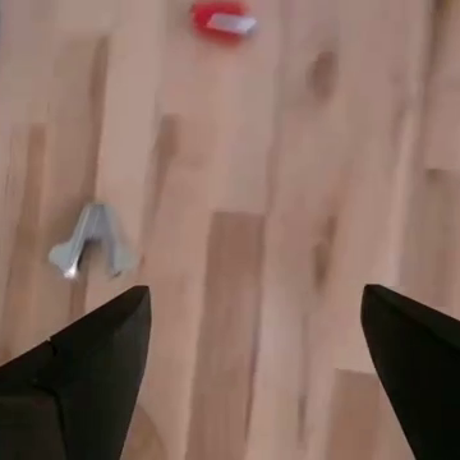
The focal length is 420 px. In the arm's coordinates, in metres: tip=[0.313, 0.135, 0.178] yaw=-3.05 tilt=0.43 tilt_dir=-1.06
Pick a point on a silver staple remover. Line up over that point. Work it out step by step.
Silver staple remover: pixel (95, 221)
Where the gripper would land: (286, 264)
Offset right in the image ≈ -0.142 m
Offset up in the image ≈ 0.030 m
Image right, in the arm's axes = (cos(yaw), sin(yaw)) = (cos(-3.05), sin(-3.05)) = (-0.996, -0.091)
Image up, in the arm's axes = (-sin(yaw), cos(yaw)) = (0.091, -0.996)
Move = offset right · image right + offset up · image up = -0.142 · (-0.996, -0.091) + 0.030 · (0.091, -0.996) = (0.144, -0.017) m
New position = tip + move = (0.313, 0.135) + (0.144, -0.017) = (0.457, 0.118) m
Distance to move = √(0.144² + (-0.017)²) = 0.145 m
Lined up to begin with (within 0.02 m)? 0.145 ≥ 0.02, so no
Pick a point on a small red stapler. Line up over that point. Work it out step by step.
Small red stapler: pixel (222, 19)
Where the gripper would land: (286, 264)
Offset right in the image ≈ -0.042 m
Offset up in the image ≈ 0.168 m
Image right, in the arm's axes = (cos(yaw), sin(yaw)) = (cos(-3.05), sin(-3.05)) = (-0.996, -0.091)
Image up, in the arm's axes = (-sin(yaw), cos(yaw)) = (0.091, -0.996)
Move = offset right · image right + offset up · image up = -0.042 · (-0.996, -0.091) + 0.168 · (0.091, -0.996) = (0.057, -0.164) m
New position = tip + move = (0.313, 0.135) + (0.057, -0.164) = (0.370, -0.029) m
Distance to move = √(0.057² + (-0.164)²) = 0.174 m
Lined up to begin with (within 0.02 m)? 0.174 ≥ 0.02, so no
